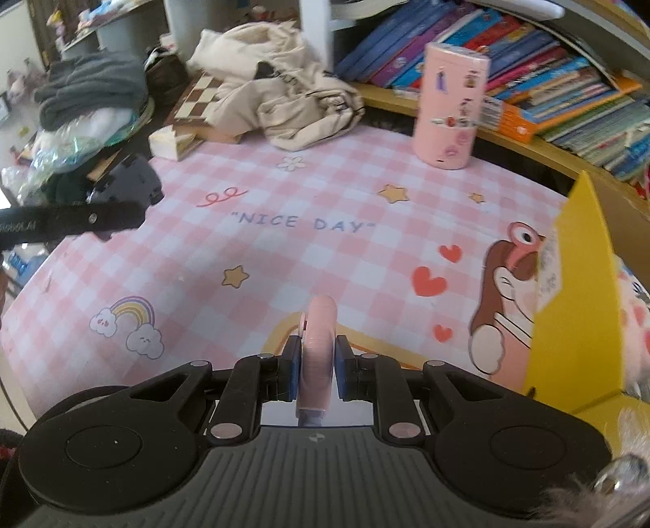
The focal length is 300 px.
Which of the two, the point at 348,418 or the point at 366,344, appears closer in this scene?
the point at 348,418

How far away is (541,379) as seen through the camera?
0.555ft

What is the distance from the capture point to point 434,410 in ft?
0.232

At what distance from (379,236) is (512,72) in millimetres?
374

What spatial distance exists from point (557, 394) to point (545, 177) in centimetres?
45.3

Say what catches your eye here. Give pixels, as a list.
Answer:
- yellow box [585, 300]

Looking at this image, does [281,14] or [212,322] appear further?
[281,14]

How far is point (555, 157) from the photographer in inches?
13.49

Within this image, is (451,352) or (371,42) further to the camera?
(371,42)

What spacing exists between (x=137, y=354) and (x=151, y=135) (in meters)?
0.370

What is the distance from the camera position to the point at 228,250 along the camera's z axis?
301 mm

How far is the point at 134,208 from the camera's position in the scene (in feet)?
0.535

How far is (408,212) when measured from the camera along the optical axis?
323 millimetres

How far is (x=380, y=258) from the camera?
28.5 centimetres

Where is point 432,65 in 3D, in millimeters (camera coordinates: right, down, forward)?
(141, -244, 280)

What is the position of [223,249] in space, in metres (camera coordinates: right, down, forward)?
(-0.093, -0.022, 0.304)

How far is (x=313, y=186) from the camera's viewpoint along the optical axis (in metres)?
0.357

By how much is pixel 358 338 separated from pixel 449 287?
10.1 centimetres
